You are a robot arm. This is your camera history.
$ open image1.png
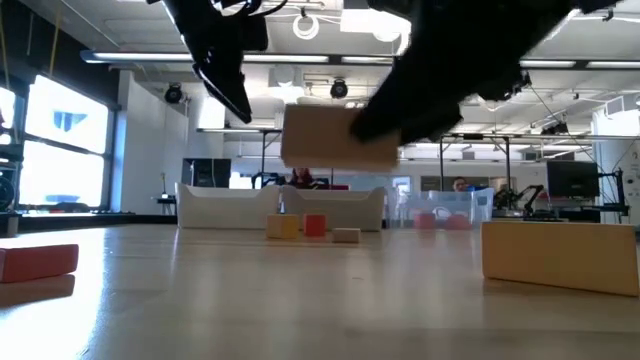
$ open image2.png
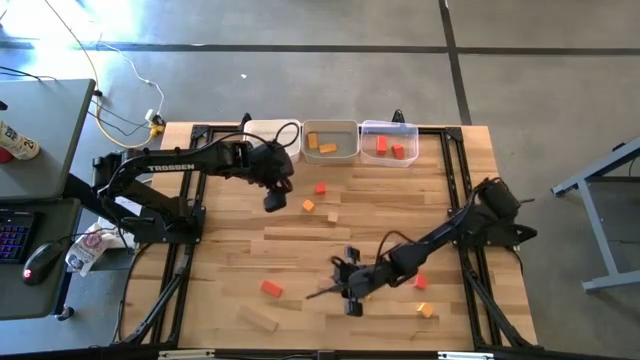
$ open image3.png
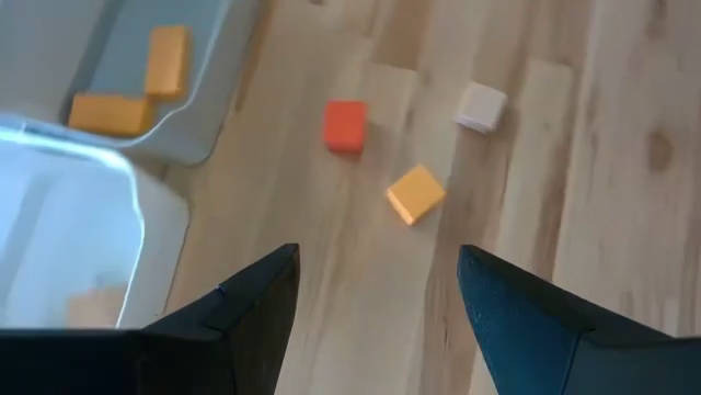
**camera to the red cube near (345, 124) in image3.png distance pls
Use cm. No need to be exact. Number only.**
26

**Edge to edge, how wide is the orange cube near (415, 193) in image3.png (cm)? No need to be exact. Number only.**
4

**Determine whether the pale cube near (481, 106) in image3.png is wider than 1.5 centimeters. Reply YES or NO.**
YES

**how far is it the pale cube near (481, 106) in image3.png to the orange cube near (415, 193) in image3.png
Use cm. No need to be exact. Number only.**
9

